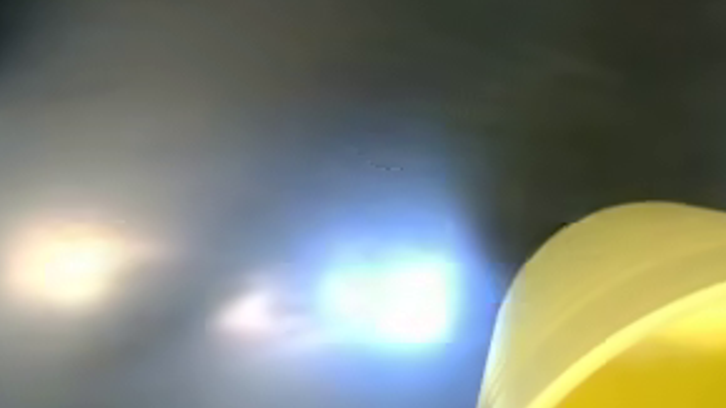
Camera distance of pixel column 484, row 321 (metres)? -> Approx. 0.194 metres
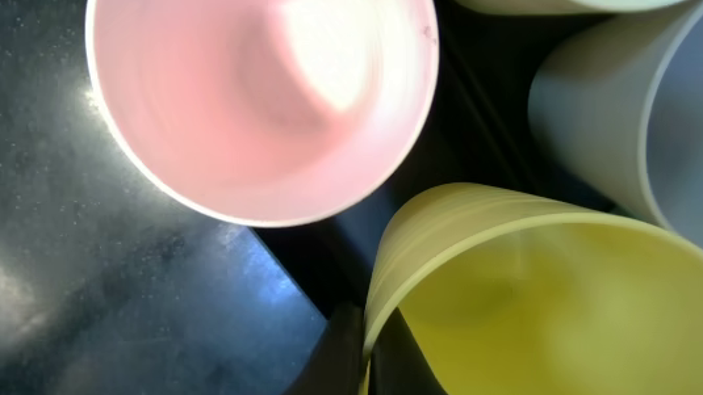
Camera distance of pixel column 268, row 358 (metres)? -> Approx. 0.208 metres
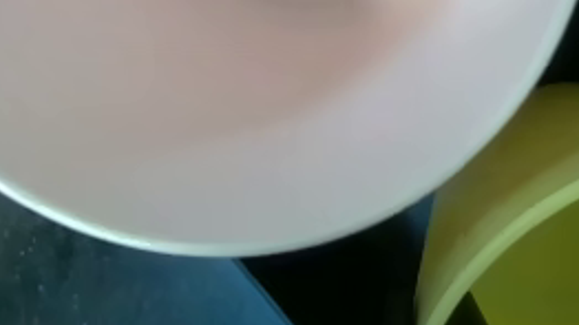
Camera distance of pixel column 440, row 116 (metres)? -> Approx. 0.074 metres
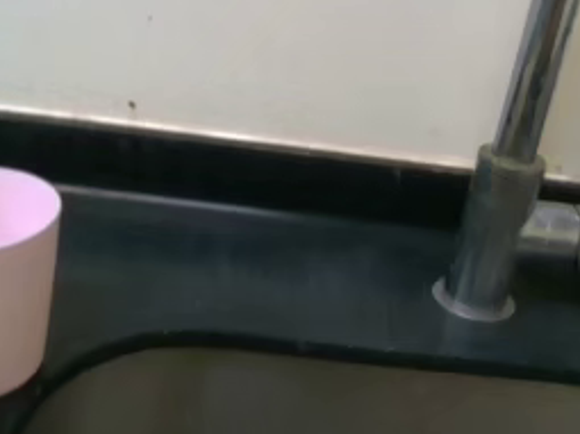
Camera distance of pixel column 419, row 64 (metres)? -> Approx. 0.477 metres
